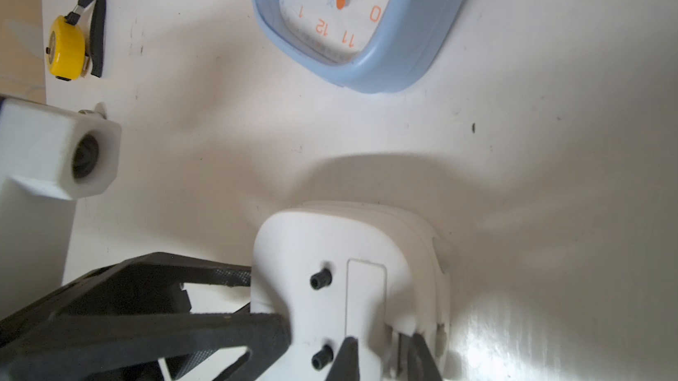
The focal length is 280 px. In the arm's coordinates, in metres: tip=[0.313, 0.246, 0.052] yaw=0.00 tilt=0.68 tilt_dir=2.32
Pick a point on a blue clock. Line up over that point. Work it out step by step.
Blue clock: pixel (373, 38)
Where the gripper would land: (385, 346)
Error right in the image: about -0.003 m
Error up in the image: about 0.102 m
Image right, in the arm's axes = (cos(yaw), sin(yaw)) = (cos(0.00), sin(0.00)) = (1.000, 0.000)
Image up, in the arm's axes = (-sin(yaw), cos(yaw)) = (0.000, 1.000)
Move = error right * image right + error up * image up = -0.003 * (1.000, 0.000) + 0.102 * (0.000, 1.000) = (-0.003, 0.102) m
New position = tip + move = (0.313, 0.246) + (-0.003, 0.102) = (0.310, 0.348) m
Distance to move = sqrt((-0.003)^2 + 0.102^2) = 0.102 m
Lined up before moving (within 0.02 m)? 0.102 >= 0.02, so no
